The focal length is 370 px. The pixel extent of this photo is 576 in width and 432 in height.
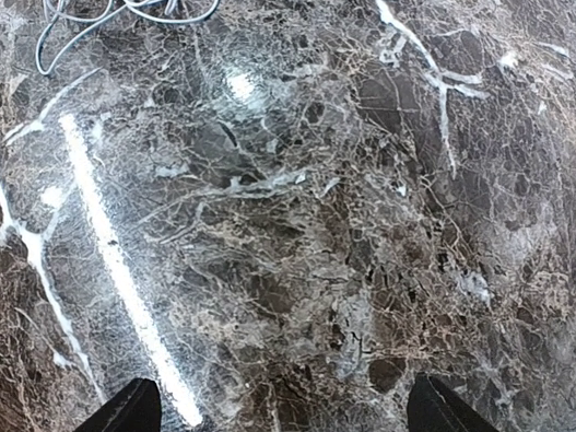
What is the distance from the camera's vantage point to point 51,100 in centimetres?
17.2

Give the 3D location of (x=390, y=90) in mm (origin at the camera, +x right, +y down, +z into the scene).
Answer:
(48, -59, 165)

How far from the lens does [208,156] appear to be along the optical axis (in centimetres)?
16.3

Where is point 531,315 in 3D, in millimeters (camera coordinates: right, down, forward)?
(115, 47, 147)

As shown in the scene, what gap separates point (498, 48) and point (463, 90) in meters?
0.040

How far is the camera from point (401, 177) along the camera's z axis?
0.159 meters

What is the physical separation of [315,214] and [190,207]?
5.4 cm

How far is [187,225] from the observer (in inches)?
6.25

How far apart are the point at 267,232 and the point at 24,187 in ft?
0.437

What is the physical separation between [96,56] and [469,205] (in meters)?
0.205

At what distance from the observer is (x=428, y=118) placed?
16.2cm

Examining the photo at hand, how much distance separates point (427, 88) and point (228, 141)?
98 mm

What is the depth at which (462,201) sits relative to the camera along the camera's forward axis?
0.156 meters

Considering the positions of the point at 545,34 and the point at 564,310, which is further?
the point at 545,34

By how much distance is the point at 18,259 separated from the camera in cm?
15.9

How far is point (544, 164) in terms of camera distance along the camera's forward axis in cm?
15.7

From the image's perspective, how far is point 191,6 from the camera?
0.578 feet

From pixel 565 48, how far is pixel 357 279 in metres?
0.187

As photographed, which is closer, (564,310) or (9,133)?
(564,310)

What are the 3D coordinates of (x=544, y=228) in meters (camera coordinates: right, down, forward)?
(0.124, 0.006, 0.153)
